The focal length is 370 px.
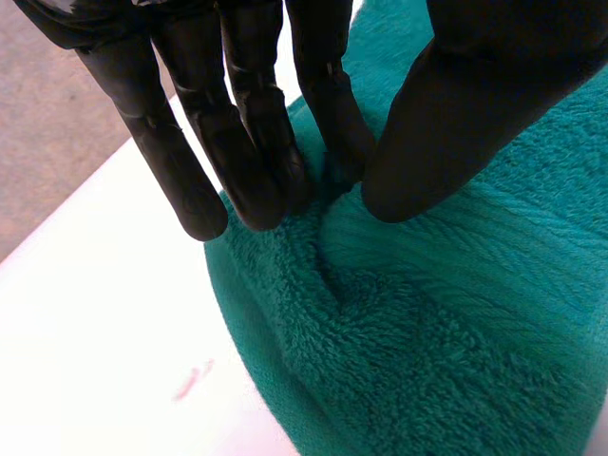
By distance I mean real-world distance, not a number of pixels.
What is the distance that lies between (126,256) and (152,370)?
14.3 cm

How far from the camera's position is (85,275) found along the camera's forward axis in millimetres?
344

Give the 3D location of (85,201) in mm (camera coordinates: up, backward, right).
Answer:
(41, -523, -309)

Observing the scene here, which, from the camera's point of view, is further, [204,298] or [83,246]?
[83,246]

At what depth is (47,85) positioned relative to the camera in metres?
0.57

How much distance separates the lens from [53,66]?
565 millimetres

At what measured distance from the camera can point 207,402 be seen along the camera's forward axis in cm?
17.0

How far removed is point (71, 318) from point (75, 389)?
0.283 ft

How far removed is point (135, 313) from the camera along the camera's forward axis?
253mm

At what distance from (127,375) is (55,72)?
1.834 ft

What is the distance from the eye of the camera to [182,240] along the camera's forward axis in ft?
0.92

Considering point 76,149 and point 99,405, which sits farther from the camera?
point 76,149

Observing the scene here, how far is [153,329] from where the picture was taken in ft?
0.75

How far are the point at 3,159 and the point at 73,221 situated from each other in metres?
0.20

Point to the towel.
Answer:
(456, 314)

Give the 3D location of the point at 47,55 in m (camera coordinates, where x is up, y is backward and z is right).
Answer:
(0.265, -0.557, -0.389)

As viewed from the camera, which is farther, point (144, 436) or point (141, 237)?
point (141, 237)

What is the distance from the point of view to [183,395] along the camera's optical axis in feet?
0.59
